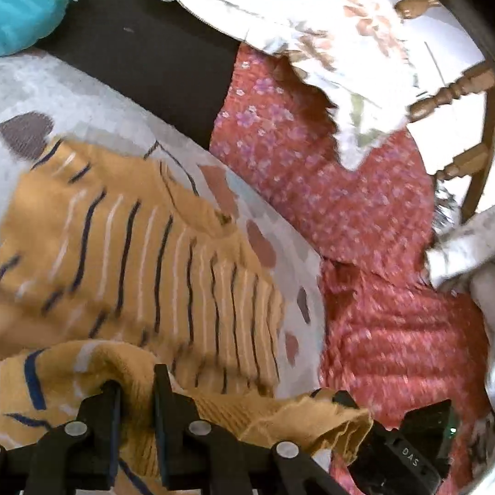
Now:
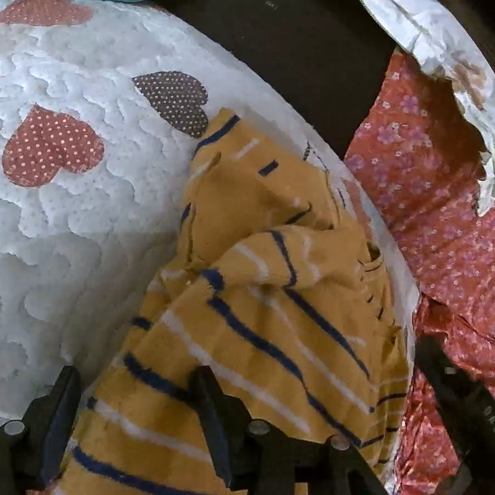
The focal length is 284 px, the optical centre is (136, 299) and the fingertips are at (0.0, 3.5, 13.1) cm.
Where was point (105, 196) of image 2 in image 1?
out of view
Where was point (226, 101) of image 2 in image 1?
[69, 126]
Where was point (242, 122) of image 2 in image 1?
[74, 141]
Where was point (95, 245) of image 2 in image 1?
out of view
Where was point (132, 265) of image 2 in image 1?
out of view
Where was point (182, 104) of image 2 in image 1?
[29, 137]
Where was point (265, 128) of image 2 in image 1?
[105, 140]
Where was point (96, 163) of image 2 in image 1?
out of view
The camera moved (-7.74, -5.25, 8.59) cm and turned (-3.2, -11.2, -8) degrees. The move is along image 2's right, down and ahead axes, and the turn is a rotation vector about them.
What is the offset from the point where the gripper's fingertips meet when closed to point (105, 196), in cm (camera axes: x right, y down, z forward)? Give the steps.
Match in image 1: out of view, so can't triangulate
Depth ≈ 15.0 cm
Right of the camera ≈ -1.7 cm
Down from the camera ≈ -5.7 cm
From the fingertips = (right, down, depth) − fingertips = (-1.7, -5.7, 15.0) − (0.0, 3.5, 13.1) = (-1.7, -9.2, 1.9) cm
Between the fingers? no
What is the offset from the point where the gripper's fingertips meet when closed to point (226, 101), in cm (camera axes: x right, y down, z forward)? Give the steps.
Match in image 1: (69, 126)
Lens distortion: too large to triangulate
Depth ≈ 21.1 cm
Right of the camera ≈ 8.5 cm
Down from the camera ≈ -18.7 cm
From the fingertips = (right, down, depth) − fingertips = (8.5, -18.7, 21.1) − (0.0, 3.5, 13.1) = (8.5, -22.2, 8.0) cm
Between the fingers? no
